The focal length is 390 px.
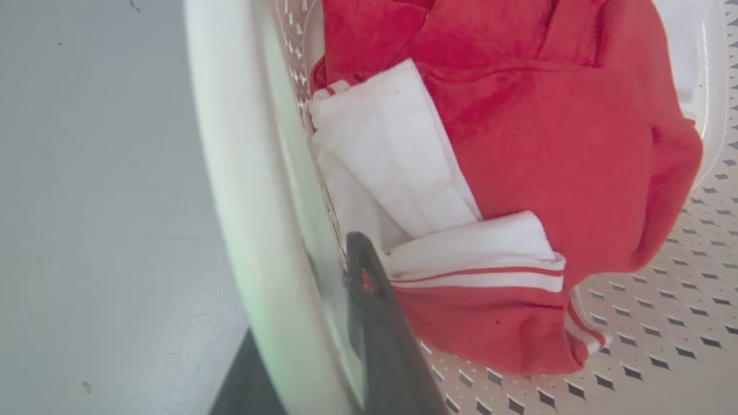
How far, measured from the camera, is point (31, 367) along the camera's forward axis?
367 millimetres

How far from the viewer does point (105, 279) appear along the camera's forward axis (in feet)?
1.203

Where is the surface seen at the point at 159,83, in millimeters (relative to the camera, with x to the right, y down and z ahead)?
(-208, -124, 369)

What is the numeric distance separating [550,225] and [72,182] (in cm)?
42.2

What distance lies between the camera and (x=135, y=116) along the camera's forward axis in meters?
0.366

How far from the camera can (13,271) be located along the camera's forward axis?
0.361 m

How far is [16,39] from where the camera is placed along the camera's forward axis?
35.3 centimetres

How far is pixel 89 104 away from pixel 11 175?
11.1 centimetres

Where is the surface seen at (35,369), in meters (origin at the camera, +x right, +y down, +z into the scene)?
(-0.355, 0.172, 0.368)

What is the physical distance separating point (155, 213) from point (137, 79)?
13.5cm

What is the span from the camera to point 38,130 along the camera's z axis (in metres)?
0.360

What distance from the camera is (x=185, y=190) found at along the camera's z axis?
366mm

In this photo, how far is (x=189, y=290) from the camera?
37.5 centimetres

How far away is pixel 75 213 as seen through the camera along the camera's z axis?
0.361 metres

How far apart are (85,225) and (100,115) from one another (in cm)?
11.2

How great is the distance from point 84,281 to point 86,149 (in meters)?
0.135

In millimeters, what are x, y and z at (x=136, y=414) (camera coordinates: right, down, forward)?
(-249, 222, 381)

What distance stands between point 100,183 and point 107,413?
246 millimetres
